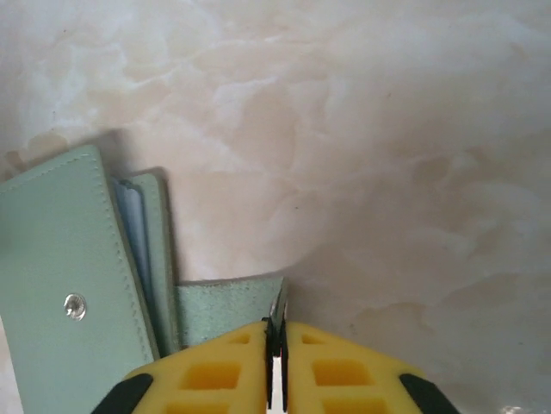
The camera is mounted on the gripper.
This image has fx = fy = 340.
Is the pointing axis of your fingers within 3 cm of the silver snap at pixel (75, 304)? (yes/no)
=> No.
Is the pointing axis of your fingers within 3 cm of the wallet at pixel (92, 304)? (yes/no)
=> No.
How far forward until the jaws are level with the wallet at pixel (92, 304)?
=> 2.2 cm.
